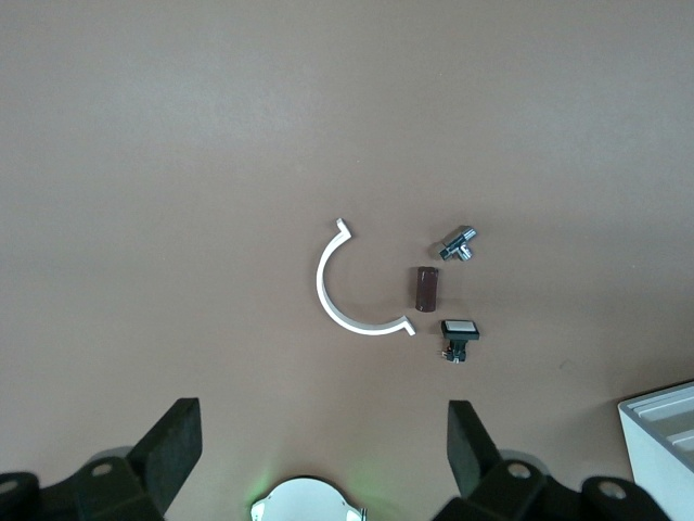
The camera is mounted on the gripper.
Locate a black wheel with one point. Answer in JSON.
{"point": null}

Give a pixel on the small white-capped switch, and its distance along the optical axis in centimeters. Answer in JSON.
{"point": [458, 335], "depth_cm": 60}

At which pixel can you see a metal fitting, and how far away, in centimeters? Answer in JSON.
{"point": [458, 244], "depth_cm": 58}

